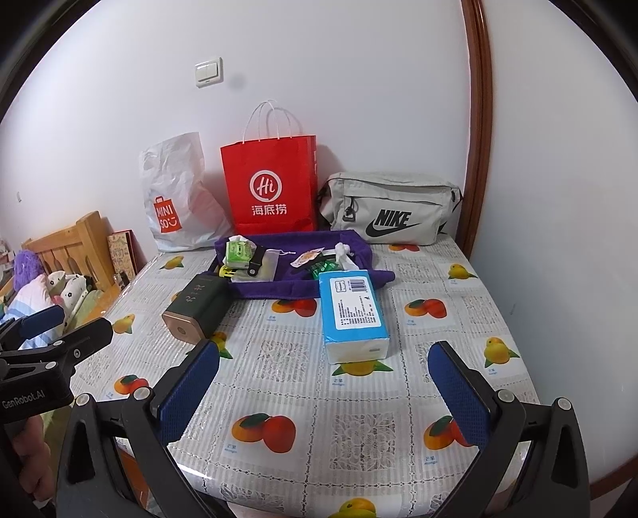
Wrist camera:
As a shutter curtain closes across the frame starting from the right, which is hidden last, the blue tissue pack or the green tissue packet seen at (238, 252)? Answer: the green tissue packet
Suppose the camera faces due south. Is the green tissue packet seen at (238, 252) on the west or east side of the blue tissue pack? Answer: east
